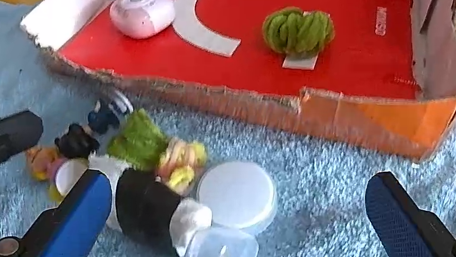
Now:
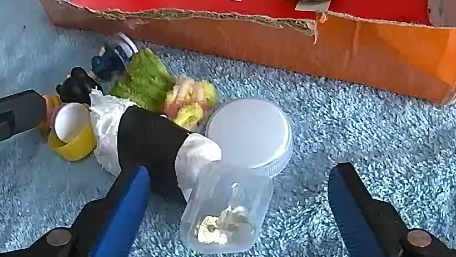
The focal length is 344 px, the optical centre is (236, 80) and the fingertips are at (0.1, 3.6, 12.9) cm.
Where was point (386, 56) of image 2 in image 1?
[367, 121]
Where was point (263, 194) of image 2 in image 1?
[249, 251]
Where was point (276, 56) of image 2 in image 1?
[263, 116]
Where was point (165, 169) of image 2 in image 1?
[160, 228]
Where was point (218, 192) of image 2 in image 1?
[208, 252]
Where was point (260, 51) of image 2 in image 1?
[248, 111]
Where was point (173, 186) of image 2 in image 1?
[168, 244]
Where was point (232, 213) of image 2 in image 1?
out of view
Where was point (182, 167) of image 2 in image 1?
[176, 230]
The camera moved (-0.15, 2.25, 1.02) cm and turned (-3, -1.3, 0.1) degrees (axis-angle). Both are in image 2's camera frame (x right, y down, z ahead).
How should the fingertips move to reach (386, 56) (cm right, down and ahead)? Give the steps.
Match in image 1: (367, 121)
Lens distortion: too large to triangulate
Estimated depth ≈ 13.7 cm
Right of the camera ≈ 6.4 cm
Down from the camera ≈ -1.0 cm
Offset = (right, down, depth) - fingertips = (6.4, -1.0, 13.7) - (0.1, 3.6, 12.9) = (6.3, -4.6, 0.8) cm
Would closing now pinch that exact spot? no
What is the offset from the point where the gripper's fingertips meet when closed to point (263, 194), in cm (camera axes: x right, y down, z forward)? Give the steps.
Match in image 1: (249, 251)
Lens distortion: too large to triangulate
Estimated depth ≈ 13.1 cm
Right of the camera ≈ 1.1 cm
Down from the camera ≈ 4.5 cm
Offset = (right, down, depth) - fingertips = (1.1, 4.5, 13.1) - (0.1, 3.6, 12.9) = (1.0, 0.9, 0.2) cm
Would closing now pinch that exact spot? yes
